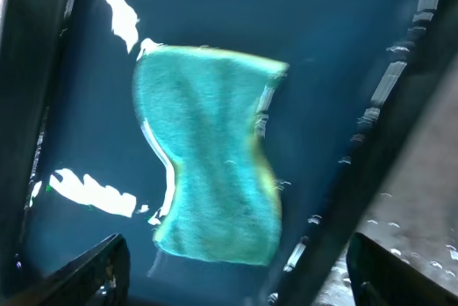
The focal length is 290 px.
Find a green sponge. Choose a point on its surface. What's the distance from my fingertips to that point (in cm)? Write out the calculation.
Where the fingertips would meet: pixel (236, 249), depth ≈ 9.5 cm
Green sponge: pixel (212, 156), depth ≈ 15.0 cm
Forward = object depth - fingertip depth = 15.0 - 9.5 = 5.5 cm
Right of the fingertips ≈ -1.3 cm
Down from the fingertips ≈ -2.9 cm
Distance = √(forward² + right² + down²) = √(5.5² + (-1.3)² + (-2.9)²) = 6.4 cm
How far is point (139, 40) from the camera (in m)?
0.157
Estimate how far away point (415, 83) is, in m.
0.171
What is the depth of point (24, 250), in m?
0.186
